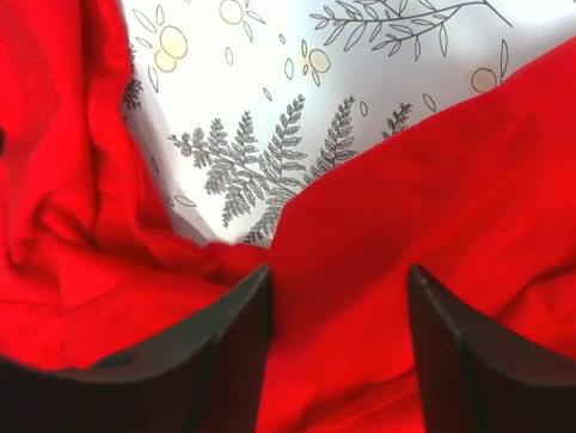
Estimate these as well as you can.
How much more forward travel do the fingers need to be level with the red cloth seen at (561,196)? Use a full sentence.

In the pointing direction, the distance still to close between the jaws and the red cloth is 2.0 cm.

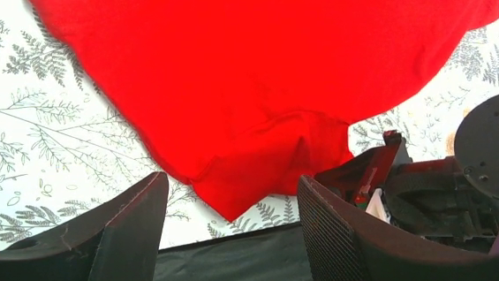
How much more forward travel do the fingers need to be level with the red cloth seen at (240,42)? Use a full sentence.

In the pointing direction, the distance still to close between the jaws and the red cloth is 19.4 cm.

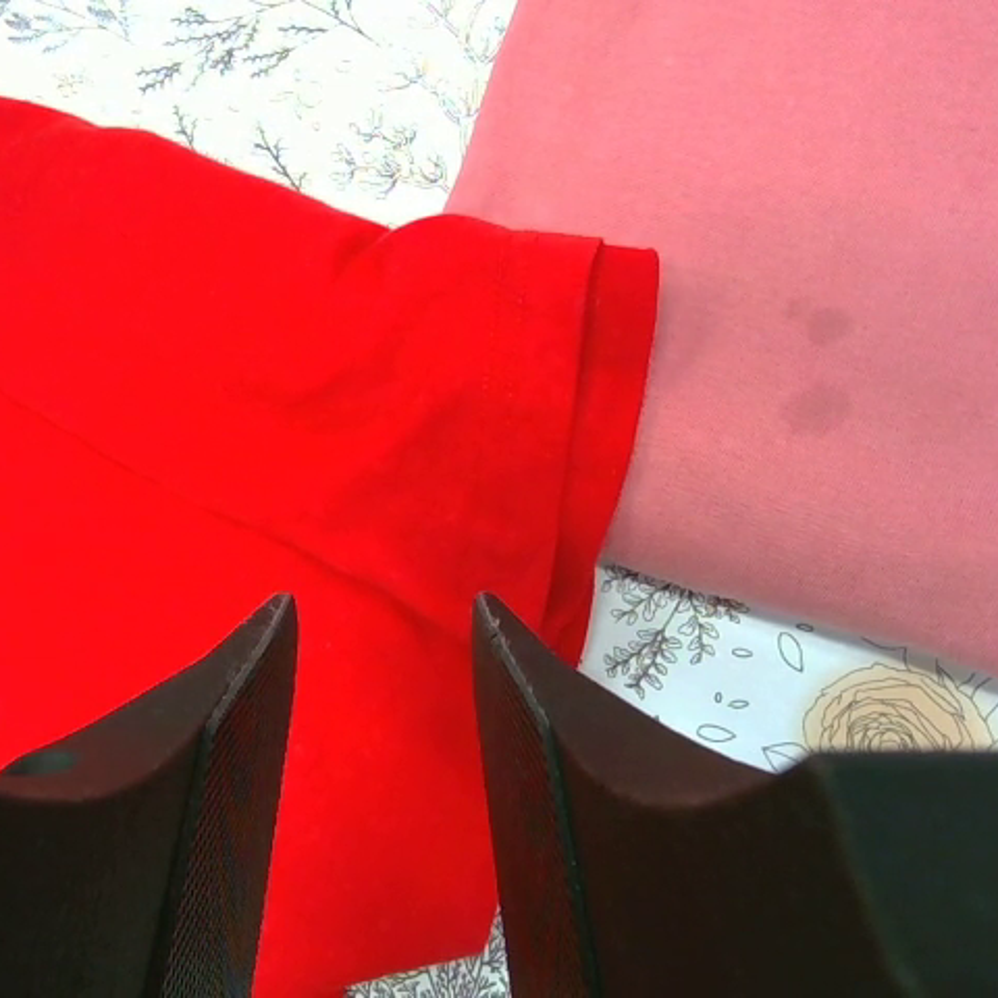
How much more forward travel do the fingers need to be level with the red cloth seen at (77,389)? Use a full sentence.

In the pointing direction, the distance still to close between the jaws and the red cloth seen at (77,389) is 11.6 cm.

